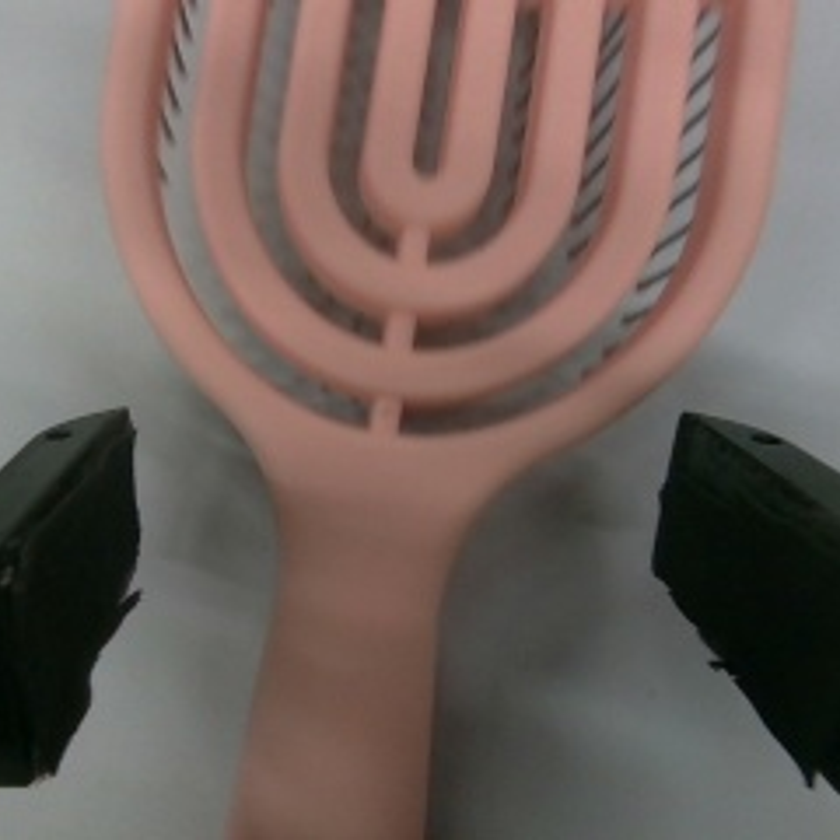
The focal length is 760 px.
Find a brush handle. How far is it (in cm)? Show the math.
Position in the image: (334, 764)
Edges: (263, 660), (433, 682)
Size in the image = √((433 - 263)² + (682 - 660)²) = 171 px
Actual size ≈ 2.0 cm
Depth = focal length · actual size / size in the image = 760 · 2.0 / 171 = 8.9 cm
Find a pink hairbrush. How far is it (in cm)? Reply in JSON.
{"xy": [439, 190], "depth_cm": 8.6}
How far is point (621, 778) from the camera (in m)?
0.11
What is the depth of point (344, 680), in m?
0.09
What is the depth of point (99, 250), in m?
0.12
